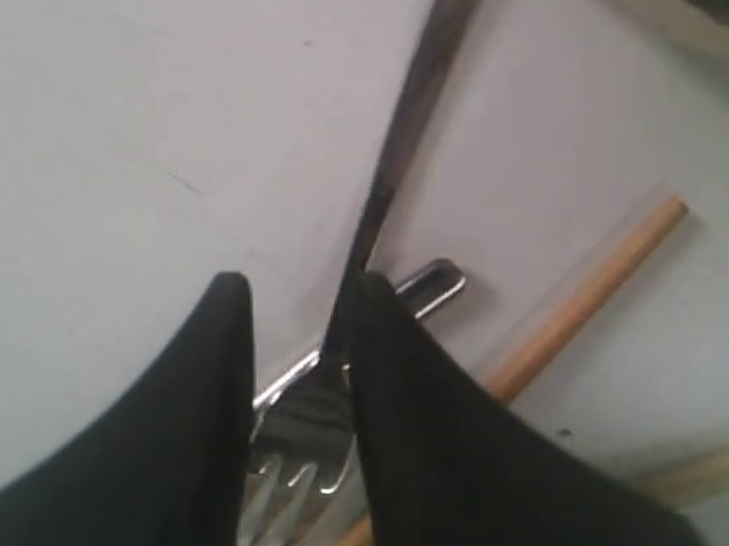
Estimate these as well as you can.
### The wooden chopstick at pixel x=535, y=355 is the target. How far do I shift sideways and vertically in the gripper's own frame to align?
right by 2.2 in, down by 1.0 in

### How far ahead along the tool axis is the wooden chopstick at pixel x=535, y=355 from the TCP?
1.6 in

